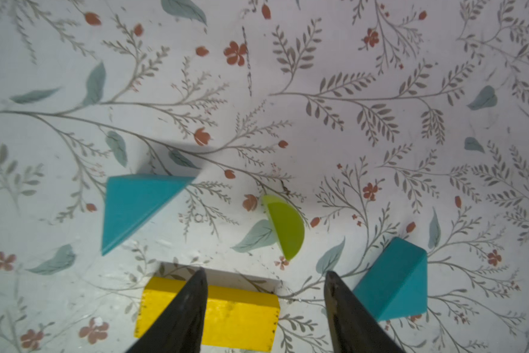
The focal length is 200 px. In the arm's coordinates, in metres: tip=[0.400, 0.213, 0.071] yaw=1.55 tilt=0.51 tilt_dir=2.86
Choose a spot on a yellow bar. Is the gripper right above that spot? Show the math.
Yellow bar: at (238, 317)
Going straight down, the gripper lands at: (256, 244)
Error right in the image ≈ -0.013 m
Error up in the image ≈ -0.041 m
Image right, in the arm's axes = (cos(yaw), sin(yaw)) = (cos(1.55), sin(1.55)) = (0.021, 1.000)
Image up, in the arm's axes = (-sin(yaw), cos(yaw)) = (-1.000, 0.021)
Move = error right × image right + error up × image up = -0.013 × (0.021, 1.000) + (-0.041) × (-1.000, 0.021) = (0.041, -0.014) m
Target = tip + move = (0.400, 0.213) + (0.041, -0.014) = (0.441, 0.199) m
Length of the move = √(0.041² + (-0.014)²) = 0.043 m
Lined up (within 0.02 m)? 0.043 ≥ 0.02, so no
